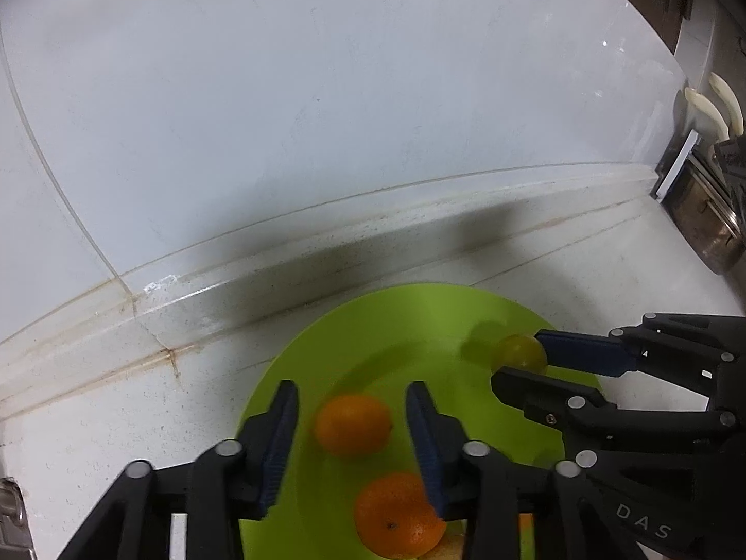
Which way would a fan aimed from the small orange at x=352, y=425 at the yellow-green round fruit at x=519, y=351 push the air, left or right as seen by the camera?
Right
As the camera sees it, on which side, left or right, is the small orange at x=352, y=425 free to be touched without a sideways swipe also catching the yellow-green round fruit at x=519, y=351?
Left
